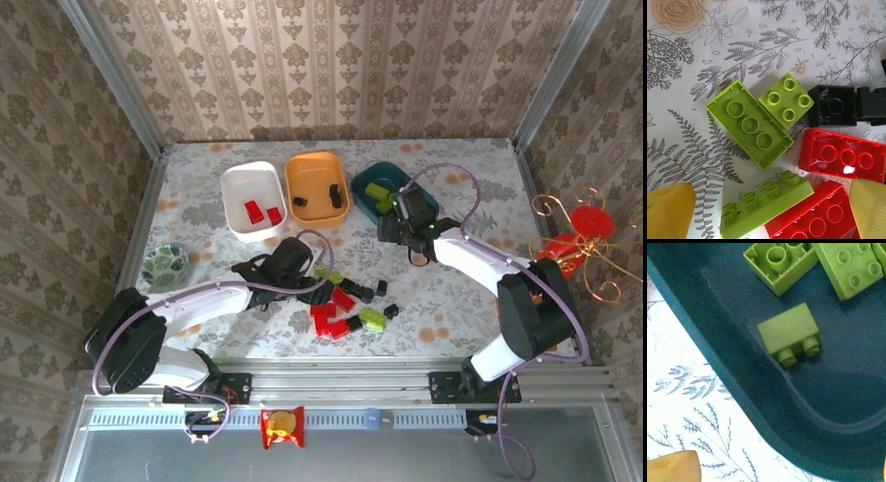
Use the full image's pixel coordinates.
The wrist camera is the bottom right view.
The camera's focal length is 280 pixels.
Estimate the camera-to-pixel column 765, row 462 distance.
179 mm
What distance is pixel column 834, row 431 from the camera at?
168 mm
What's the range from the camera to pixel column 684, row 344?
208 mm
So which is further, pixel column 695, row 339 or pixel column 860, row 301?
pixel column 860, row 301
